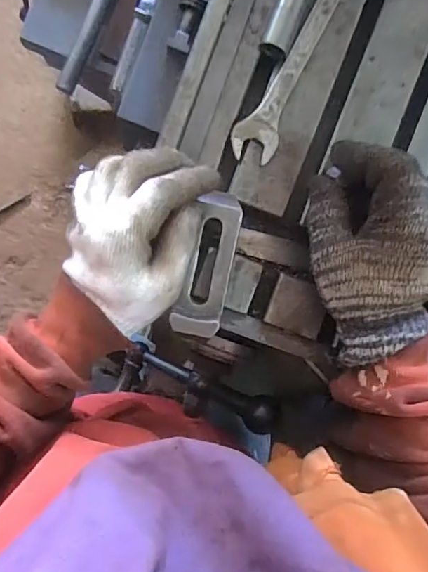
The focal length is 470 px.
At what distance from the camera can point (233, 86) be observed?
0.380m

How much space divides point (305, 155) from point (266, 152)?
0.034 metres

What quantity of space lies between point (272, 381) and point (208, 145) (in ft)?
1.694

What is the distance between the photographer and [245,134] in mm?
380

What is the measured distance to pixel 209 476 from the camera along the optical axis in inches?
10.13

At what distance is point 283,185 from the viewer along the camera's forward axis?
0.387 meters

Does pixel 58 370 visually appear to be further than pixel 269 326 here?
No

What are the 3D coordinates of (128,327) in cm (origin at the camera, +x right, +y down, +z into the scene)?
(-6.5, 3.1, 34.7)

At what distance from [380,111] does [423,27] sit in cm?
7.6

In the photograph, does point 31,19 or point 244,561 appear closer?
point 244,561

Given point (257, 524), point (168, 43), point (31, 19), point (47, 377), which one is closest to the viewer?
point (257, 524)

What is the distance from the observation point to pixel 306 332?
403 millimetres

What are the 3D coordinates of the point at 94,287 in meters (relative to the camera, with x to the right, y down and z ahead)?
(-0.086, 0.001, 0.328)

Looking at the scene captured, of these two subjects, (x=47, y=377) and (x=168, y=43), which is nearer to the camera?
(x=47, y=377)

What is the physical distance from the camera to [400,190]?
1.048 feet

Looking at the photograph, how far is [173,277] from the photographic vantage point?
1.111 ft

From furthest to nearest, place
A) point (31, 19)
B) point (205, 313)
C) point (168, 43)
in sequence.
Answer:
point (31, 19) → point (168, 43) → point (205, 313)

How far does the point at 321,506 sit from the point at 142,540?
0.122 m

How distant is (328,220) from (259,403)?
0.203 metres

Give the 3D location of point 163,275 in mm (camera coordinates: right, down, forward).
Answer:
(-37, -8, 335)

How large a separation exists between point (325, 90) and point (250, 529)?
329 millimetres

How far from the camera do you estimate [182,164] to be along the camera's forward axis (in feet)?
1.130

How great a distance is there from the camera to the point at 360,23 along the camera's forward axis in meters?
0.392
